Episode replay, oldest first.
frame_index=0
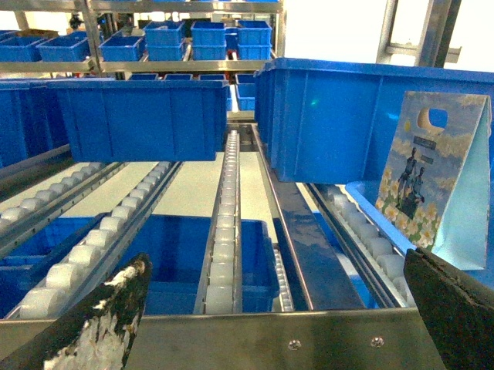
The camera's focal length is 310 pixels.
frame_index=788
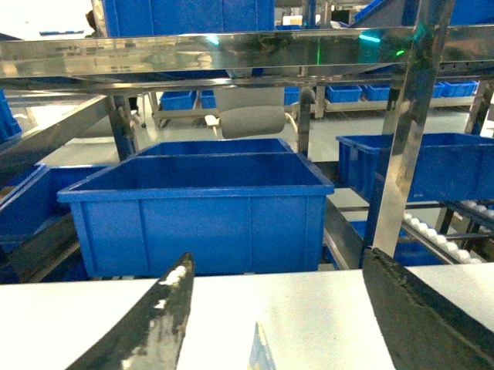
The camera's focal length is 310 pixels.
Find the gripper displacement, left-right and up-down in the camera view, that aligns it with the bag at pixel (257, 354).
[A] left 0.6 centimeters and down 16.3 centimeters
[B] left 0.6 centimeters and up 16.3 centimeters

A

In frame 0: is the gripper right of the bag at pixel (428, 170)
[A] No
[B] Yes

A

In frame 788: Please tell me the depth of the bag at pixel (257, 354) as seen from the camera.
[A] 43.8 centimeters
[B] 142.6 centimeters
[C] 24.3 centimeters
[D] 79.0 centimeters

C

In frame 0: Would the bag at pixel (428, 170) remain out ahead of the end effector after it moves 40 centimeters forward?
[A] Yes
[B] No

B

